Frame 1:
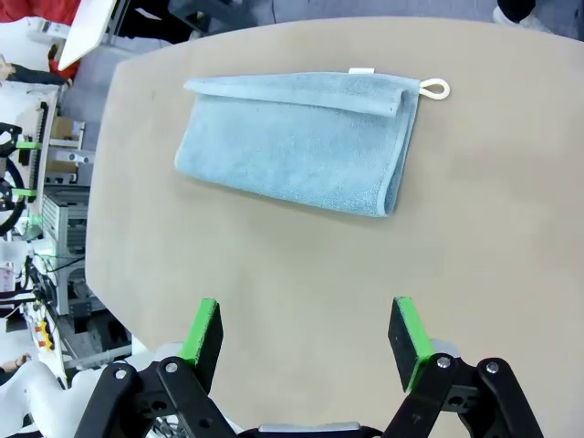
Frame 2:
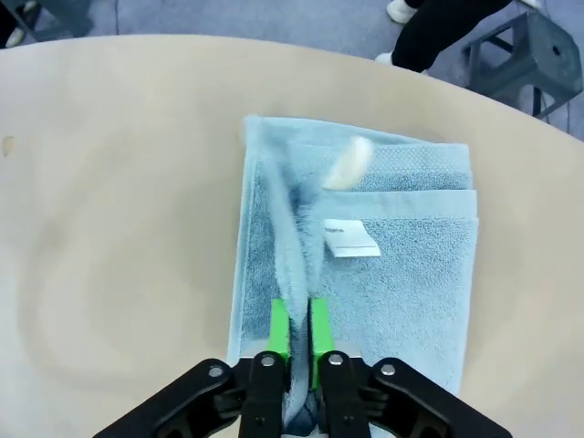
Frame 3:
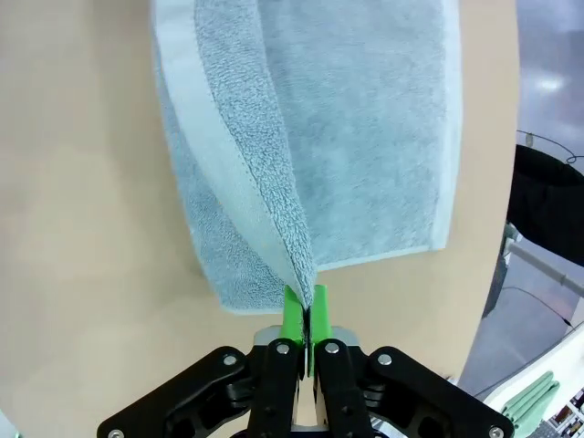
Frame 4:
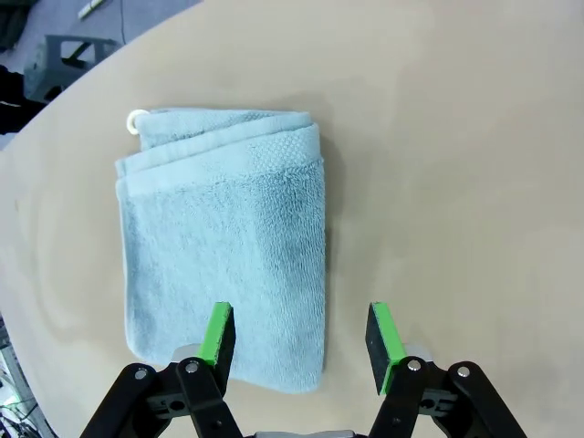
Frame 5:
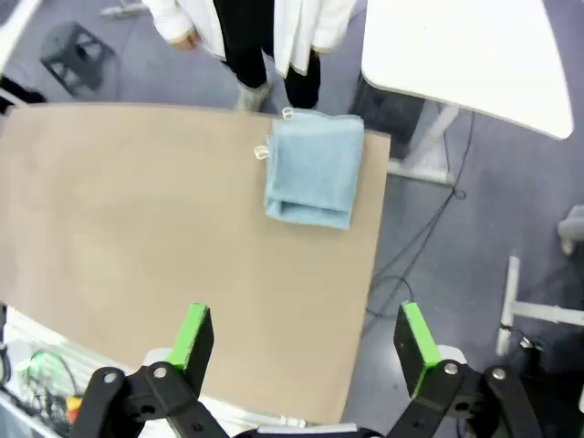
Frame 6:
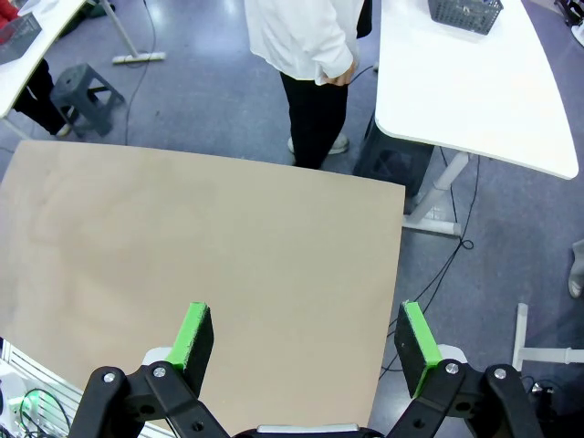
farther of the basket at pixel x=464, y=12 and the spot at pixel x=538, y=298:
spot at pixel x=538, y=298
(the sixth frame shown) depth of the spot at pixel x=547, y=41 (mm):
1922
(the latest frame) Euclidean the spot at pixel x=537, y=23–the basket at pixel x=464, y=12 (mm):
2464
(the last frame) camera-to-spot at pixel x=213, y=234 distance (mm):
661
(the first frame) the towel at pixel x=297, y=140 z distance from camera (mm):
386
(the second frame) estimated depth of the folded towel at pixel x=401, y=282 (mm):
197
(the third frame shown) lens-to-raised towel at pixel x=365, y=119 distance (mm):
222
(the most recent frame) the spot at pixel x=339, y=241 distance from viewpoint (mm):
640
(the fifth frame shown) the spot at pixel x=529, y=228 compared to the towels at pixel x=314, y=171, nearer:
towels at pixel x=314, y=171
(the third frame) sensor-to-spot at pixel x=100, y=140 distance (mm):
181
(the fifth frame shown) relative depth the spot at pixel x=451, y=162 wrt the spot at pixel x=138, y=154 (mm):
834
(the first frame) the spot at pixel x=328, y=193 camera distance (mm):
346
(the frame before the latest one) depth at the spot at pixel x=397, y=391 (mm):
1406
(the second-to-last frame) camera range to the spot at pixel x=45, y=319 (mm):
658
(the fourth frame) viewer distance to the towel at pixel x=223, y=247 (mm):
227
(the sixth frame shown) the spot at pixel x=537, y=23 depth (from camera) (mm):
2008
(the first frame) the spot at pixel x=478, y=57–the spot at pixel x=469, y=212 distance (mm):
159
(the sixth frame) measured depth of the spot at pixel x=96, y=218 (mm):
696
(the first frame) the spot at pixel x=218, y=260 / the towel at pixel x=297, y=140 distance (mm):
204
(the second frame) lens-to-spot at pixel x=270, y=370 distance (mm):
95
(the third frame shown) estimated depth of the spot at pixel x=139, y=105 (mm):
180
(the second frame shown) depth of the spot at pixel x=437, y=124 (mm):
217
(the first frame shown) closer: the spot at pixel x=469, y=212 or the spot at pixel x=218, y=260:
spot at pixel x=469, y=212
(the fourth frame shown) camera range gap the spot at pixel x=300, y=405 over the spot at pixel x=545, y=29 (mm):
105
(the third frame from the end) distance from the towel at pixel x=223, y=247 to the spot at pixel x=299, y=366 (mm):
101
